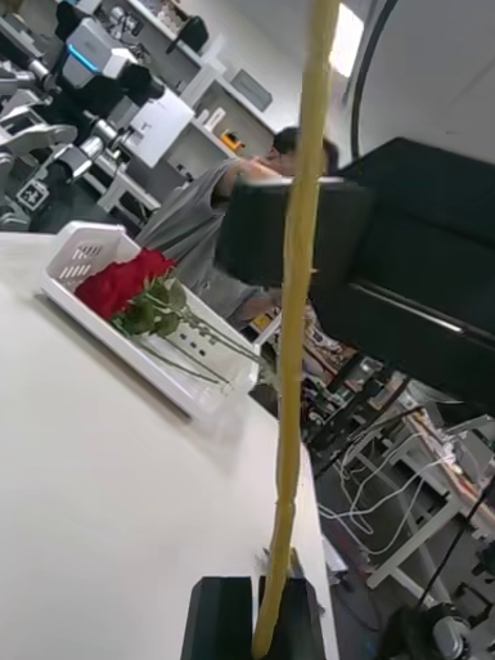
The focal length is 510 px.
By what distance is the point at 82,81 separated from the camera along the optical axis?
2.108 m

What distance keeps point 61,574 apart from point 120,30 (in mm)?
2432

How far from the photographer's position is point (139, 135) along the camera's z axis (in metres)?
3.006

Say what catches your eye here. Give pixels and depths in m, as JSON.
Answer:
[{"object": "red flowers", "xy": [122, 283], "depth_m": 0.811}]

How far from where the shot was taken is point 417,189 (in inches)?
5.64

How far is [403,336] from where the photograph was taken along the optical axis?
15.1 cm

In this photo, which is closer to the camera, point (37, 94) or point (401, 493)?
point (37, 94)

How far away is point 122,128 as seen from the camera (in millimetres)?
2281

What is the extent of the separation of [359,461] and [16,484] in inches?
161.72

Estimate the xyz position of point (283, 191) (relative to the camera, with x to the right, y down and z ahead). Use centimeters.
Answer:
(0.8, -3.0, 11.1)

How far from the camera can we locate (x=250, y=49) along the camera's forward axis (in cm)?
555.9

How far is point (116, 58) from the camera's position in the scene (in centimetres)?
206.2

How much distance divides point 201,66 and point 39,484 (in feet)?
19.517

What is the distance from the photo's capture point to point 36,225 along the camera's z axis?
97.91 inches

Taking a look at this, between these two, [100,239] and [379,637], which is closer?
[100,239]

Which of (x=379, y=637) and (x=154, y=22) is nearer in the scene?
(x=379, y=637)

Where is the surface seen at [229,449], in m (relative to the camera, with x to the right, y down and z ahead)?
(-0.029, 0.193, 0.810)

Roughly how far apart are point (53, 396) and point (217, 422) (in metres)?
0.351
